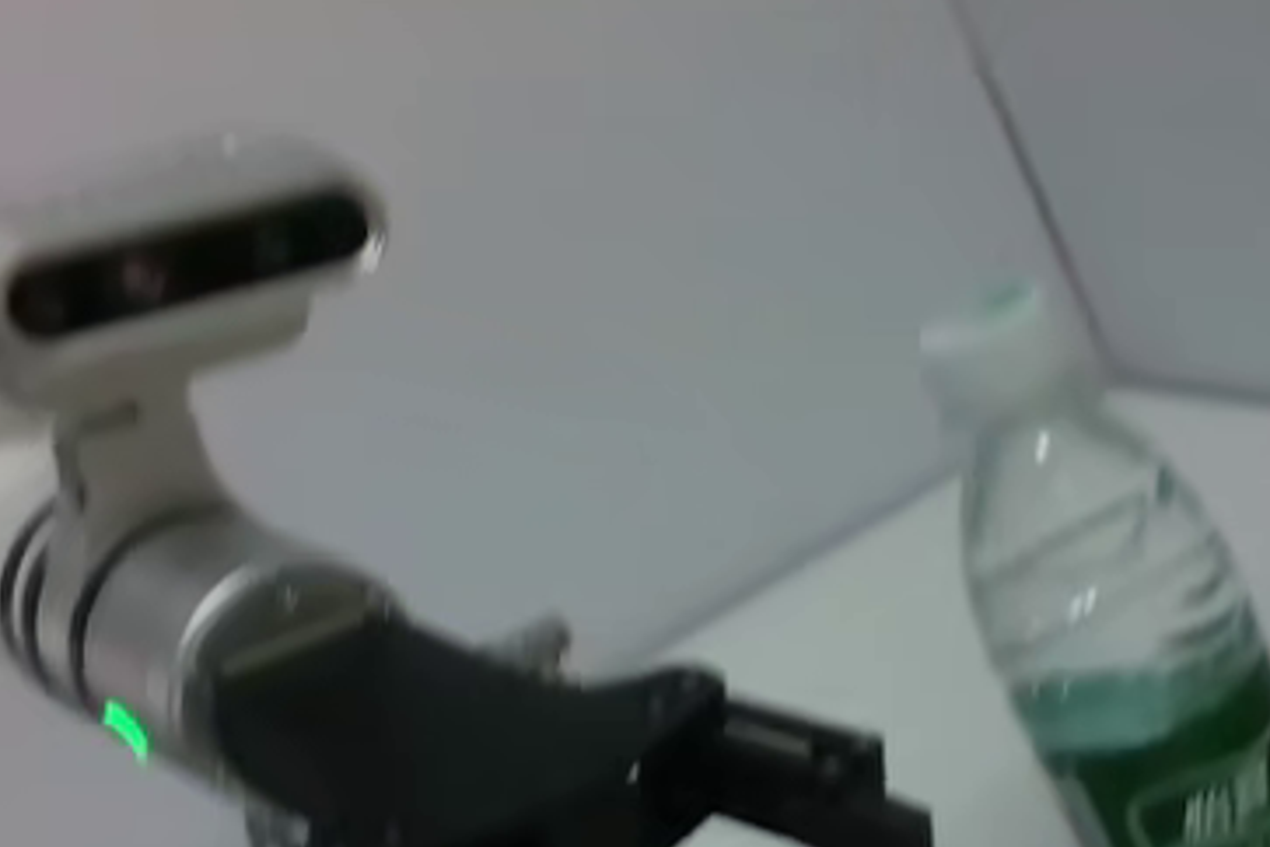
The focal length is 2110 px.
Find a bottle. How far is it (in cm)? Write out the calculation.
Position in the image: (1103, 582)
Edges: (1015, 710), (1246, 602)
Apparent size = sqrt((1246 - 1015)^2 + (710 - 602)^2) = 255 px
Physical size: about 5.7 cm
Depth = focal length * physical size / apparent size = 2110 * 5.7 / 255 = 47.2 cm
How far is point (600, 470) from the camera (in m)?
0.904
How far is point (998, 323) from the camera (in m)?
0.446
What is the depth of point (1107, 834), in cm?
48.6
